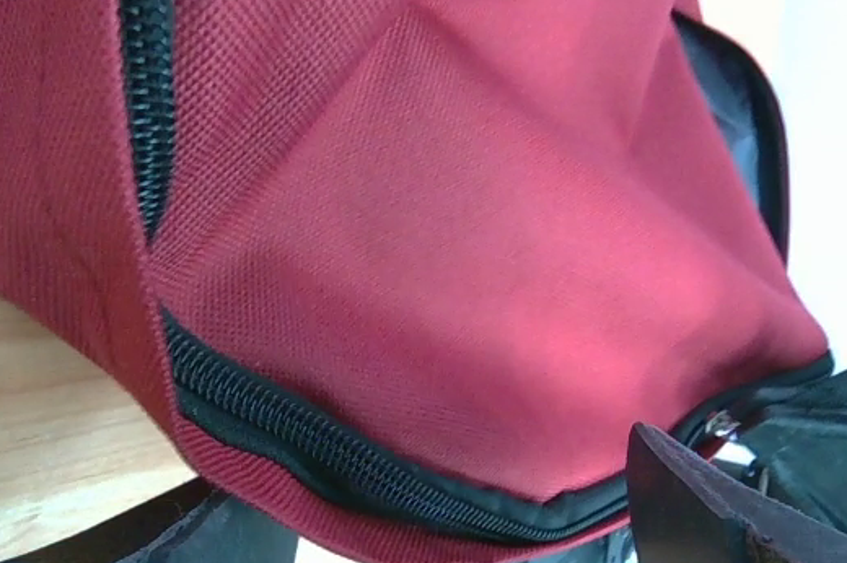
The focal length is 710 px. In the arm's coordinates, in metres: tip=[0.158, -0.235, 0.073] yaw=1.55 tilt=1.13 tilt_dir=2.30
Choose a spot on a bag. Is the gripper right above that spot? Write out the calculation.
Bag: at (355, 187)
Going straight down, the gripper lands at: (437, 429)
Offset right in the image ~ -0.011 m
Offset up in the image ~ 0.051 m
Image right, in the arm's axes = (cos(yaw), sin(yaw)) = (cos(1.55), sin(1.55)) = (0.021, 1.000)
Image up, in the arm's axes = (-sin(yaw), cos(yaw)) = (-1.000, 0.021)
Move = offset right * image right + offset up * image up = -0.011 * (0.021, 1.000) + 0.051 * (-1.000, 0.021) = (-0.051, -0.010) m
Goal = tip + move = (0.158, -0.235) + (-0.051, -0.010) = (0.107, -0.245) m
Length of the move = sqrt((-0.051)**2 + (-0.010)**2) = 0.052 m
Lined up (within 0.02 m)? 0.052 >= 0.02, so no
